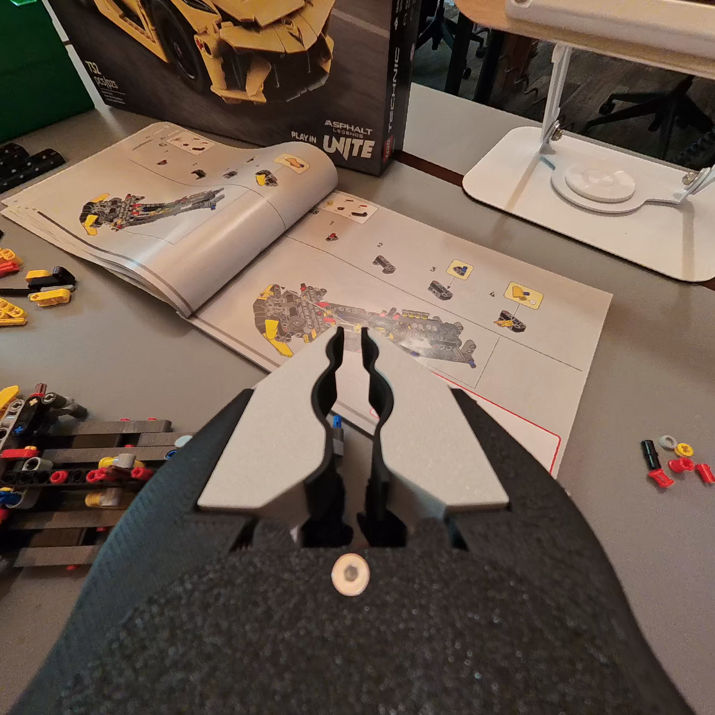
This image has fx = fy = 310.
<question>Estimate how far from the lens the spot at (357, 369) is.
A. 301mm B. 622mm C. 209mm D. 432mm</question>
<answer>C</answer>
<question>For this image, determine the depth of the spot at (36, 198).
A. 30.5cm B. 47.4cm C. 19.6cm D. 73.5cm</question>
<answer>A</answer>
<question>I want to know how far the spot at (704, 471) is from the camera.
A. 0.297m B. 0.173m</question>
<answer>B</answer>
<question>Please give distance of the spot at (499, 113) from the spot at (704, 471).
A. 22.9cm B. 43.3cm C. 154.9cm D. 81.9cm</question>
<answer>B</answer>
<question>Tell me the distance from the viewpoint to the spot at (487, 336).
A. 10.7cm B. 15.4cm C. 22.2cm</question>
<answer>C</answer>
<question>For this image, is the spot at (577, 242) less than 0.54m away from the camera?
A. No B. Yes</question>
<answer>B</answer>
